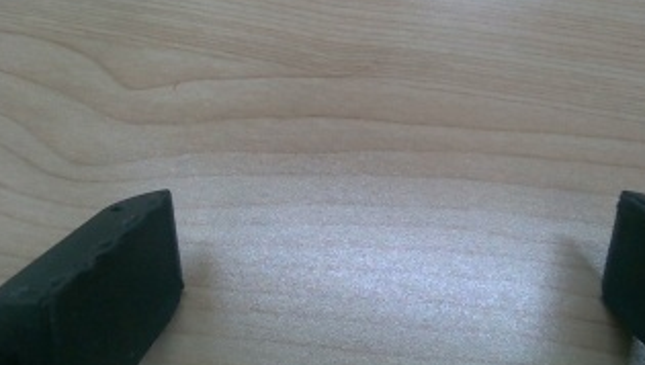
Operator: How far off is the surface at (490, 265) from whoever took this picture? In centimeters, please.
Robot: It's 9.9 cm away.
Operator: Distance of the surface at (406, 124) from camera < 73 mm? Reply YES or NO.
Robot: NO
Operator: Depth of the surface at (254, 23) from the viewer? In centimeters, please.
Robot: Close to 13.5 cm.
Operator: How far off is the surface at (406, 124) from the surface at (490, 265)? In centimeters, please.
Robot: It comes to 4.2 cm.
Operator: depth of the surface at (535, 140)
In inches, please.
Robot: The camera is 4.4 in from the surface at (535, 140).
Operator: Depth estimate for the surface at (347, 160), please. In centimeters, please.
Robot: Depth: 11.3 cm.
